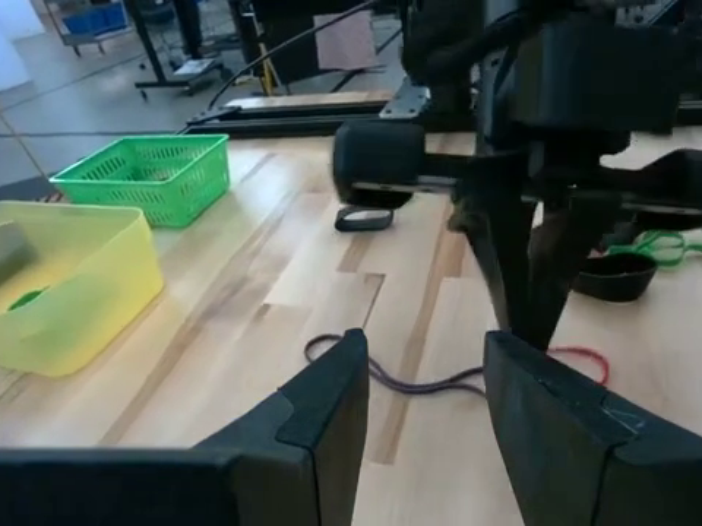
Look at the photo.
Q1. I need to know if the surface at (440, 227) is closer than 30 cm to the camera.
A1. No

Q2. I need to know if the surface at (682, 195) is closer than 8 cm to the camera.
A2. No

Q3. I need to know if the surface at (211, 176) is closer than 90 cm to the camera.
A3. Yes

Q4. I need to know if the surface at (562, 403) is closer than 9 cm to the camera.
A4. Yes

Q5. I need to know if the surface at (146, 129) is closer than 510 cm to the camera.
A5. Yes

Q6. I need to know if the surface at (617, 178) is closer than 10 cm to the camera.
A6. No

